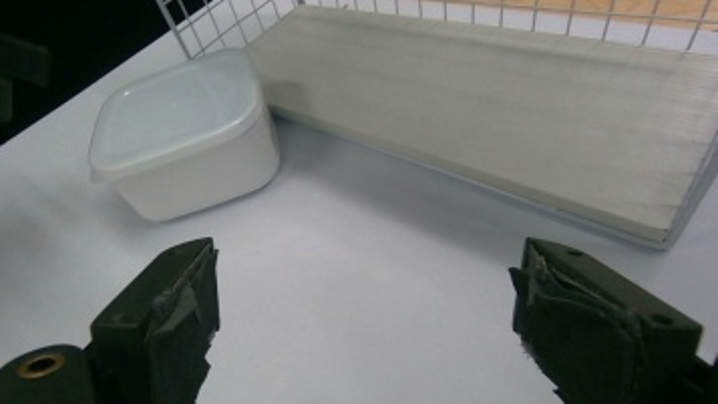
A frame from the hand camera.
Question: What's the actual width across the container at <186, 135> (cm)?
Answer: 12.2

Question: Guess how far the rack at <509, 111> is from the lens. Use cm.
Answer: 28.9

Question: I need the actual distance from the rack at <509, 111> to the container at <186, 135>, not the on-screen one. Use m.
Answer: 0.212

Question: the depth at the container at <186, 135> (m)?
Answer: 0.277

